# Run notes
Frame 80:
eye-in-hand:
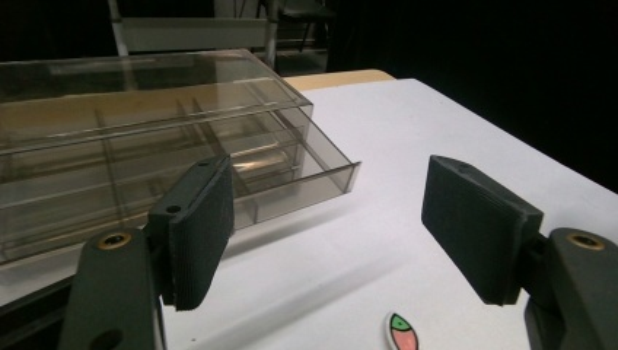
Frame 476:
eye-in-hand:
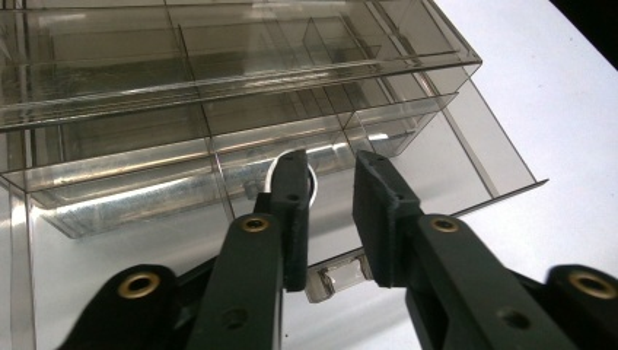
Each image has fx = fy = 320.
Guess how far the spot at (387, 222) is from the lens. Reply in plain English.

The range from the camera to the spot at (387, 222) is 8.2 centimetres.

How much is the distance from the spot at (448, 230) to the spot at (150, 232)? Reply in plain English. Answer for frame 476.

The spot at (150, 232) lies at a distance from the spot at (448, 230) of about 17.4 centimetres.

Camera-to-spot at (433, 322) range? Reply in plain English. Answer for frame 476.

The camera is separated from the spot at (433, 322) by 6.7 centimetres.

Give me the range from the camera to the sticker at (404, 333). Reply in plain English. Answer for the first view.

The sticker at (404, 333) lies at roughly 22.5 centimetres from the camera.

